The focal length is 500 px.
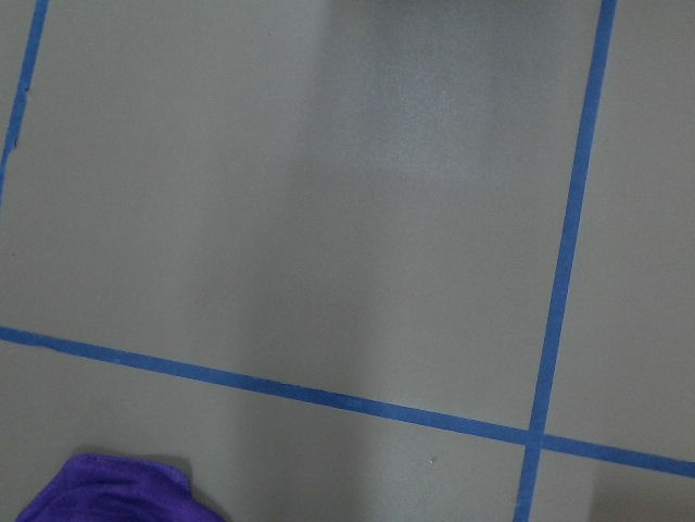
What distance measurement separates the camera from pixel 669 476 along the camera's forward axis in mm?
321

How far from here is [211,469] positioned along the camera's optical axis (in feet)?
1.126

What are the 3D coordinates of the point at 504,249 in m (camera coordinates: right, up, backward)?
(0.104, 0.007, -0.336)

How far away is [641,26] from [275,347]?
329 millimetres

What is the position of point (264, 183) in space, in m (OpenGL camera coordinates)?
(-0.059, 0.053, -0.350)

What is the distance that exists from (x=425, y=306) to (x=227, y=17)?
0.809ft

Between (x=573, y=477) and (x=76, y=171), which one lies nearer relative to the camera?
(x=573, y=477)

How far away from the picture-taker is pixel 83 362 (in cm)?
35.3

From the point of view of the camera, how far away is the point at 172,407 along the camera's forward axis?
347mm

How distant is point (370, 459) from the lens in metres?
0.335

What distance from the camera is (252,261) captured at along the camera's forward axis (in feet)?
1.141

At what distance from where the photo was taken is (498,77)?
342 millimetres

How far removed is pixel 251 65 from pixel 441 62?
0.436 ft

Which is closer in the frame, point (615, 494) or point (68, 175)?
point (615, 494)

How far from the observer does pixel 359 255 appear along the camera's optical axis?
343mm

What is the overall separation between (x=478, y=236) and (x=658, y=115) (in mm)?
144

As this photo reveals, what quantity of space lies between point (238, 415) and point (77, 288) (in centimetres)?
14.6

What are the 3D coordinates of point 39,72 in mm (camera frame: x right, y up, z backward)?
(-226, 137, -366)

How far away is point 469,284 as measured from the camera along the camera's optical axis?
336 millimetres

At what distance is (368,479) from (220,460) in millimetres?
101

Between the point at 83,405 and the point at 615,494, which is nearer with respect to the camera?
the point at 615,494
